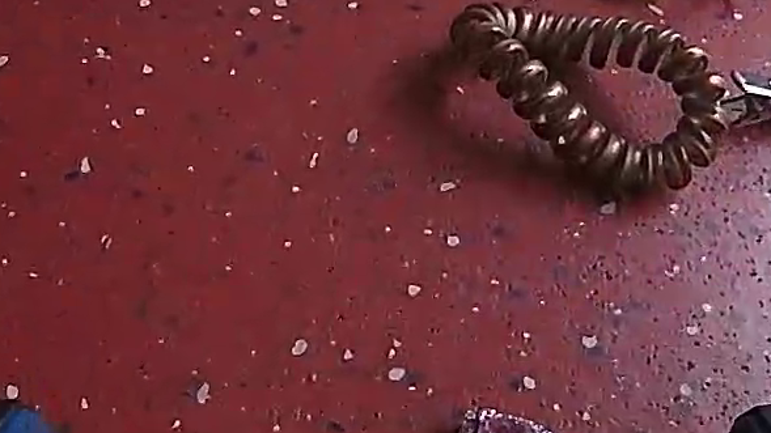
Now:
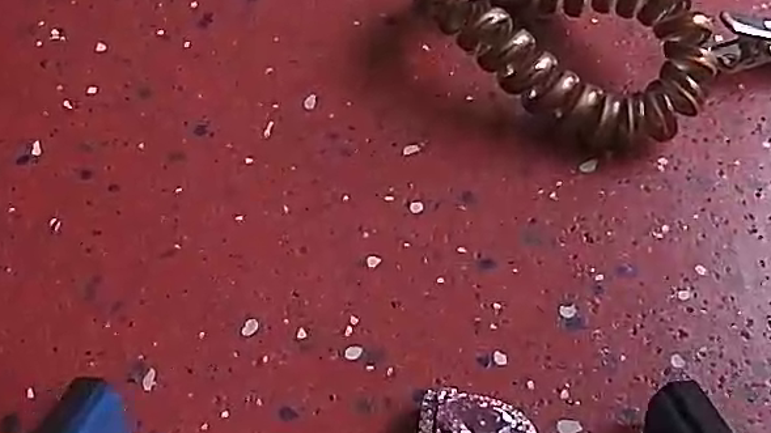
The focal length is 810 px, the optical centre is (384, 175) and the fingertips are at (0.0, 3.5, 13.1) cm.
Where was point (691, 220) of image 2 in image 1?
[699, 261]
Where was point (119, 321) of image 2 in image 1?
[174, 336]
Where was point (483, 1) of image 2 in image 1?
[522, 53]
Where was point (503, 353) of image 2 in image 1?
[532, 378]
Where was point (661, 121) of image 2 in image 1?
[677, 170]
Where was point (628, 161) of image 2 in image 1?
[644, 205]
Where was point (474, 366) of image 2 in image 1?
[506, 389]
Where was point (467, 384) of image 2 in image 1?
[502, 405]
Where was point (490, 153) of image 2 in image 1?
[519, 192]
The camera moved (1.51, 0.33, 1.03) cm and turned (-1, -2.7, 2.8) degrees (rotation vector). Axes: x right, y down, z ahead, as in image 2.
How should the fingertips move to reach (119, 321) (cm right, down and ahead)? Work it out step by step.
Same point in image 1: (174, 336)
Lens distortion: small
Without the rotation = (174, 336) rotated by (1, 2.7, -2.8) degrees = (223, 329)
Disparity in x = 223 - 119 = 104 px
Pixels from centre = 223 - 384 = -161 px
Depth = (focal length · move right - pixels from centre · move ahead) / disparity = (810 · 1.51 - (-161) · 1.03) / 104 = (1223.1 - (-165.83)) / 104 = 1388.93 / 104 = 13.4 cm
Right of the camera ≈ -4.6 cm
Down from the camera ≈ 2.5 cm
From the fingertips = (right, down, depth) - fingertips = (-4.6, 2.5, 13.4) - (0.0, 3.5, 13.1) = (-4.6, -1.0, 0.3) cm
Between the fingers? maybe
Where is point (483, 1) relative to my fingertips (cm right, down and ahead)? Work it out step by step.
Same point in image 1: (522, 53)
Lens distortion: small
Without the rotation = (522, 53) rotated by (1, 2.7, -2.8) degrees = (555, 30)
Disparity in x = 555 - 483 = 72 px
Pixels from centre = 555 - 384 = 171 px
Depth = (focal length · move right - pixels from centre · move ahead) / disparity = (810 · 1.51 - 171 · 1.03) / 72 = (1223.1 - 176.13) / 72 = 1046.97 / 72 = 14.5 cm
Right of the camera = (x - centre x) · depth / focal length = (483 - 384) · 14.5 / 810 = 1.8 cm
Down from the camera = (y - centre y) · depth / focal length = (1 - 175) · 14.5 / 810 = -3.1 cm
From the fingertips = (right, down, depth) - fingertips = (1.8, -3.1, 14.5) - (0.0, 3.5, 13.1) = (1.8, -6.6, 1.4) cm
Between the fingers? no
